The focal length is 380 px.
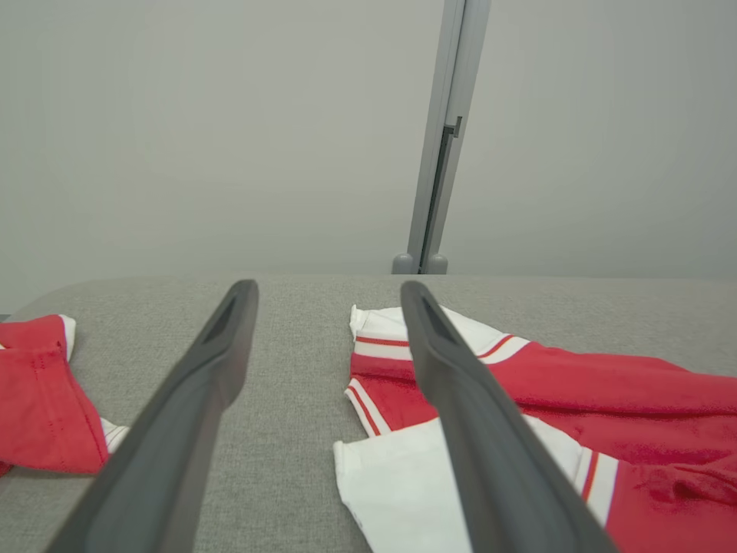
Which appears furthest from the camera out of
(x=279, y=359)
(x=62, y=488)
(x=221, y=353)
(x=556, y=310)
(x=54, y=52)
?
(x=54, y=52)

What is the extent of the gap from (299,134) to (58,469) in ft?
1.82

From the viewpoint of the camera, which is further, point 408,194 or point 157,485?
point 408,194

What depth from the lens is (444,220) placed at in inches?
28.97

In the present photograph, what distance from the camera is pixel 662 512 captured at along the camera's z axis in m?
0.21

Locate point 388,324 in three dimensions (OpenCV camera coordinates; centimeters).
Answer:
(1.4, 3.4, 27.1)

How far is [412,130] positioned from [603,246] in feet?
1.56

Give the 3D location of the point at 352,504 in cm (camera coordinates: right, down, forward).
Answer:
(-0.9, 12.3, 20.2)

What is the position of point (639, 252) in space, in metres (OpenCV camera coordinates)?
(0.570, -0.051, 0.813)

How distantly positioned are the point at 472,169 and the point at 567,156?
173 millimetres

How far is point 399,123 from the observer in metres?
0.63

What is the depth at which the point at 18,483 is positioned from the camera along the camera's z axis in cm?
19.5

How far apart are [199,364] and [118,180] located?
718 mm

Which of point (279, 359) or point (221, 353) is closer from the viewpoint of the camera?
point (221, 353)

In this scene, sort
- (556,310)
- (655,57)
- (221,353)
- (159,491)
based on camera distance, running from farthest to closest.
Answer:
(655,57) > (556,310) > (221,353) > (159,491)

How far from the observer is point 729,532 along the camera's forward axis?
0.654ft

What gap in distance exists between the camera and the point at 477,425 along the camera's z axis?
0.07m

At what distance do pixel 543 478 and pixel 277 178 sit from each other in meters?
0.66

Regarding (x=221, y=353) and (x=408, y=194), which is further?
(x=408, y=194)

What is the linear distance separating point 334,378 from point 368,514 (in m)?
0.10

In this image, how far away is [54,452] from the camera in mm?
199

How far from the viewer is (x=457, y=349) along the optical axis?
8.3cm

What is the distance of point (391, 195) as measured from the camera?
2.280ft
